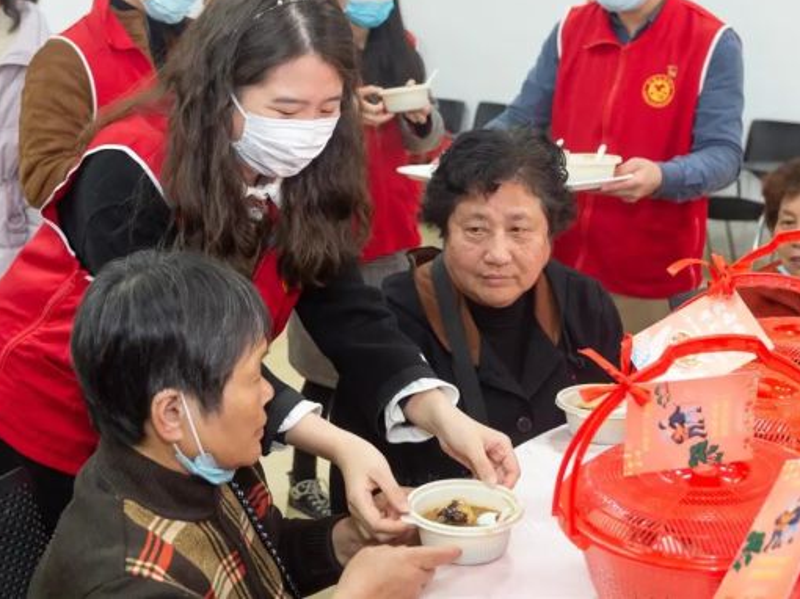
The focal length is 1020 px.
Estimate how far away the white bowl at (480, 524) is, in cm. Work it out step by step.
Edges: (409, 516), (521, 516)
Real size ≈ 13.9 cm
Apparent size = 521 − 409 = 112 px
Depth = focal length × real size / apparent size = 1020 × 13.9 / 112 = 126.6 cm
